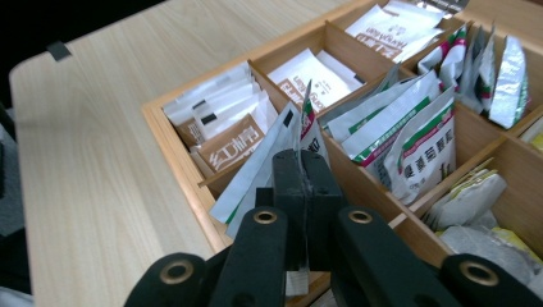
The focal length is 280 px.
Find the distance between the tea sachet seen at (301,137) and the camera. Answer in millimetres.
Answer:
127 millimetres
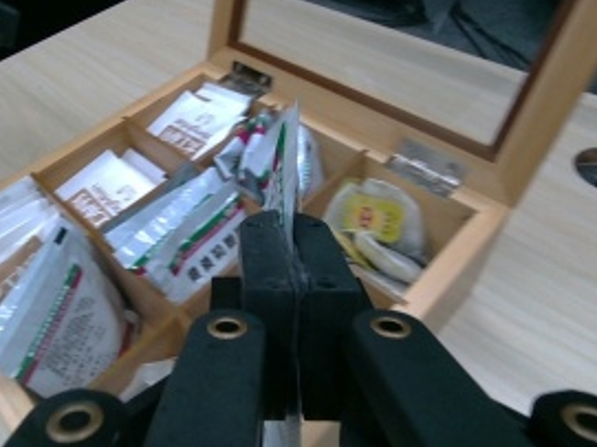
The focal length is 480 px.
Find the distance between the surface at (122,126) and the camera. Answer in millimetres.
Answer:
302 millimetres
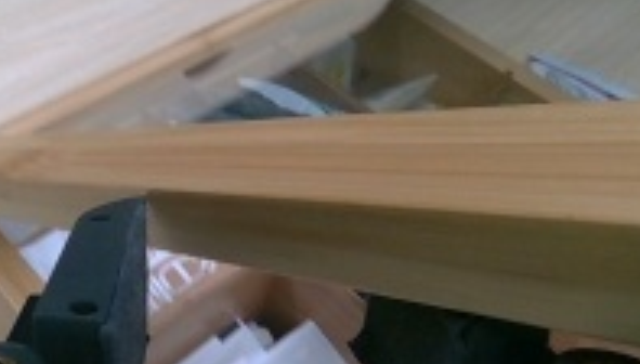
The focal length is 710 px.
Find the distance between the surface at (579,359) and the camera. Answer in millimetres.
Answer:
79 millimetres
